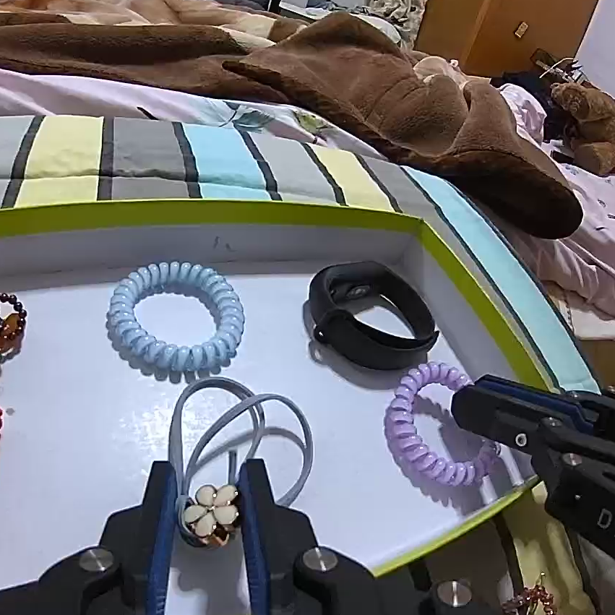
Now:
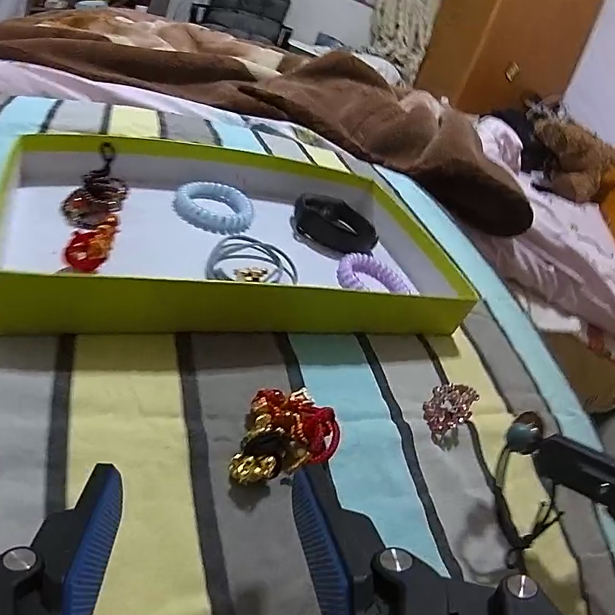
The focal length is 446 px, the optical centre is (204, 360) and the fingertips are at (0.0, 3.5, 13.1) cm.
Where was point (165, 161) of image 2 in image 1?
[95, 235]
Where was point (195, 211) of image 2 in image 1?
[141, 344]
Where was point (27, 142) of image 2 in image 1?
out of view
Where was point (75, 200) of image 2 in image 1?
out of view
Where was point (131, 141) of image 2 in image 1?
[37, 210]
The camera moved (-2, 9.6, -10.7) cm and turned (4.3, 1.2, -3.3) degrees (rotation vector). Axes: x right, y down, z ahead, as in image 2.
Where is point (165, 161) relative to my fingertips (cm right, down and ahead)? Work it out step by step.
Match in image 1: (95, 235)
Lens distortion: too large to triangulate
Estimated depth ~ 28.4 cm
Right of the camera ~ -2.7 cm
Down from the camera ~ -13.6 cm
From the fingertips = (right, down, depth) - fingertips = (-2.7, -13.6, 28.4) - (0.0, 3.5, 13.1) = (-2.7, -17.1, 15.3) cm
Would the fingertips close on that exact spot? no
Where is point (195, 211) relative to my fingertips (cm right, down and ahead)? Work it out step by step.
Match in image 1: (141, 344)
Lens distortion: small
With the camera's turn undone = (141, 344) rotated by (-4.3, -1.2, 3.3) degrees = (132, 374)
Parallax in y = 374 - 211 = 163 px
Pixels from centre = 374 - 360 = 14 px
Depth = (focal length * move down - pixels from centre * move ahead) / parallax = (446 * 9.6 - 14 * (-10.7)) / 163 = (4281.6 - (-149.8)) / 163 = 4431.4 / 163 = 27.2 cm
Right of the camera ~ -0.6 cm
Down from the camera ~ -9.4 cm
From the fingertips = (right, down, depth) - fingertips = (-0.6, -9.4, 27.2) - (0.0, 3.5, 13.1) = (-0.6, -12.9, 14.1) cm
Would the fingertips close on that exact spot? no
